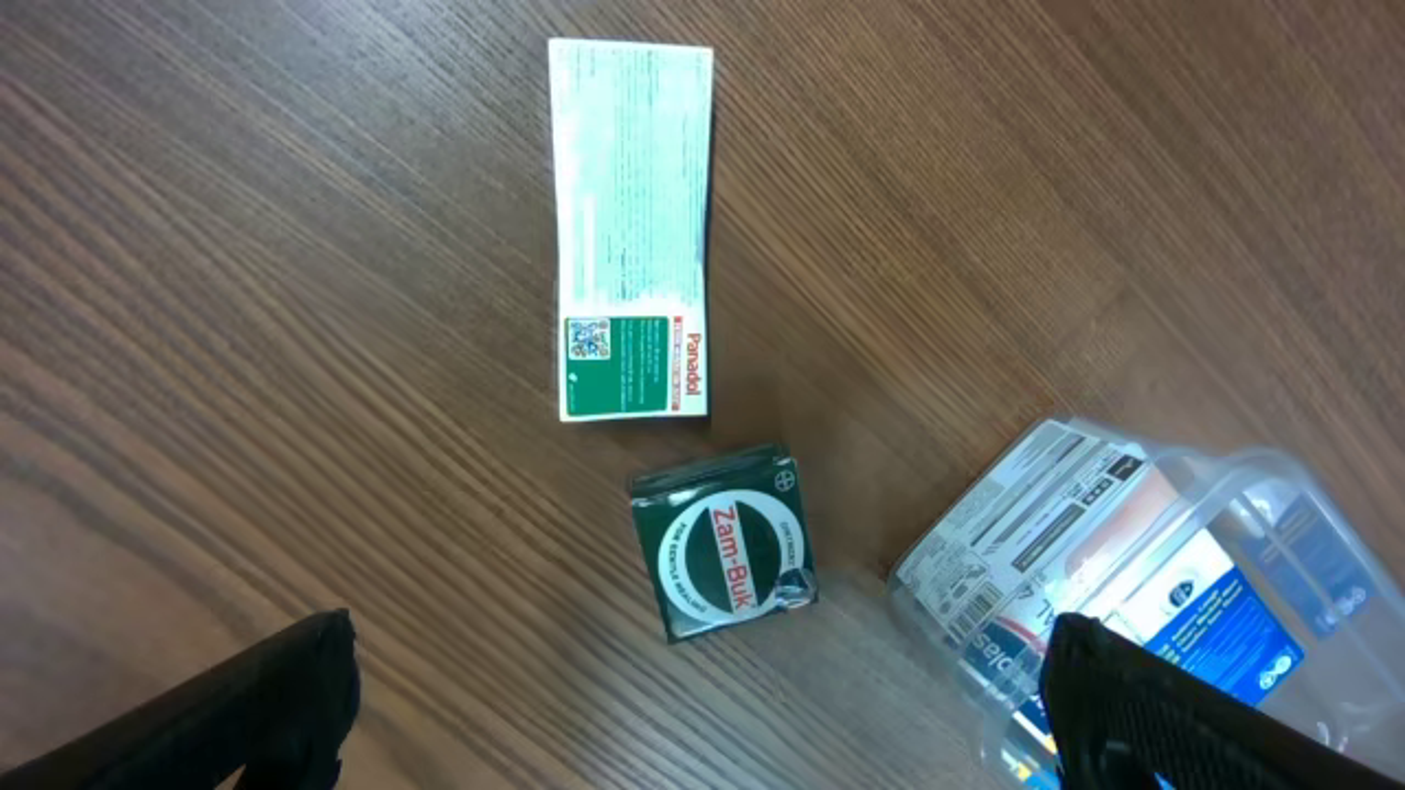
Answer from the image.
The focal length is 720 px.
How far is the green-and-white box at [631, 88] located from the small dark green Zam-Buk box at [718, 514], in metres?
About 0.146m apart.

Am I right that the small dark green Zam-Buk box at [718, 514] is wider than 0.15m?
No

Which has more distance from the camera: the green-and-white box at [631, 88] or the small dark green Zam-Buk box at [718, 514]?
That would be the small dark green Zam-Buk box.

